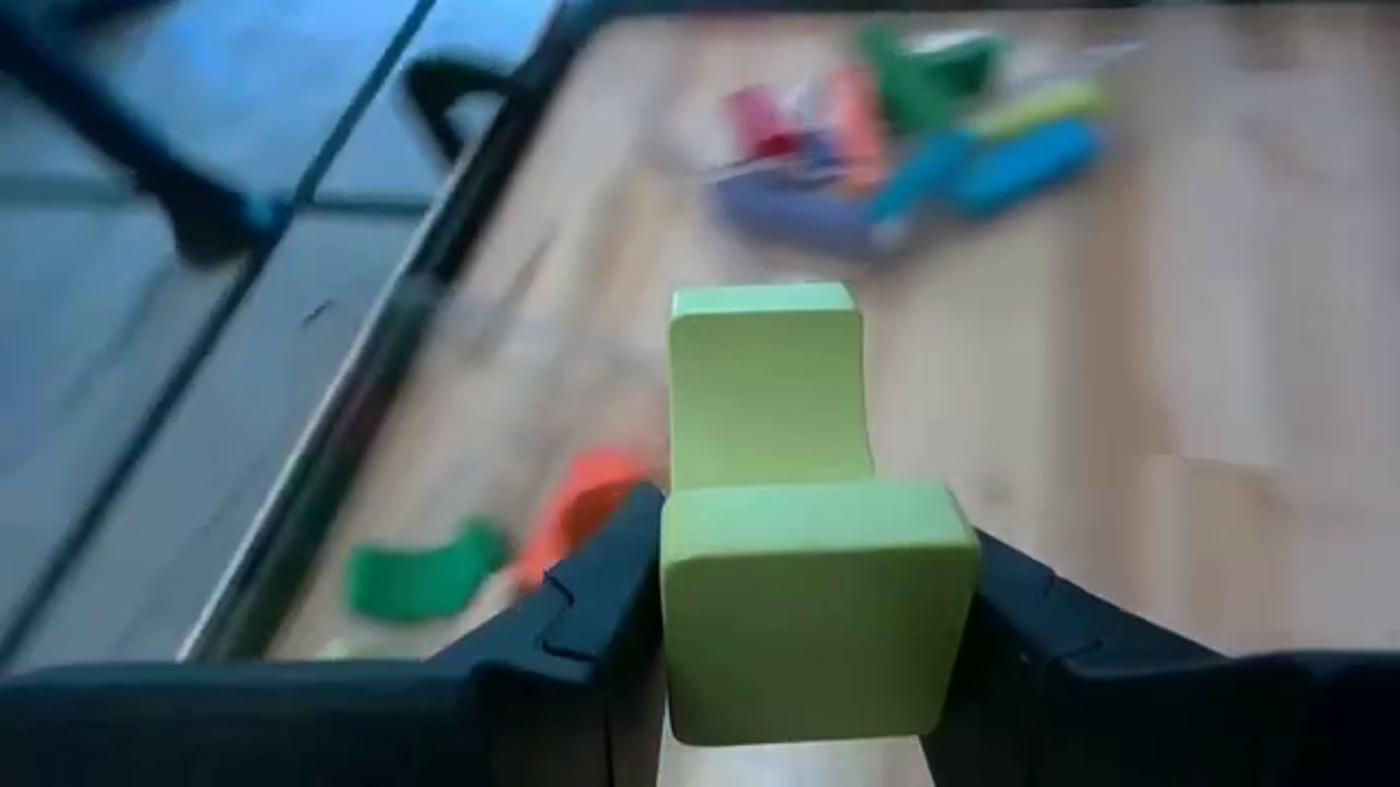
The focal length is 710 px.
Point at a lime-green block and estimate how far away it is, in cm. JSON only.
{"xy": [819, 571], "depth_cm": 7.1}
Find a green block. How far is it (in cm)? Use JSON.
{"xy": [915, 95], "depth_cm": 36.2}
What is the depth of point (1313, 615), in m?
0.247
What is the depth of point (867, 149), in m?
0.355
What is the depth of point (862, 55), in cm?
37.8
